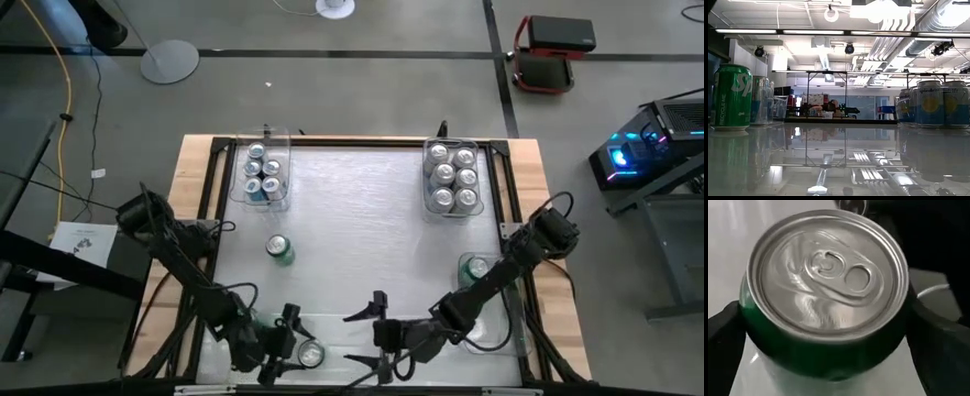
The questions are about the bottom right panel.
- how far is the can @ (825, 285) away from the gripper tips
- The can @ (825, 285) is located 2.5 cm from the end effector's fingertips.
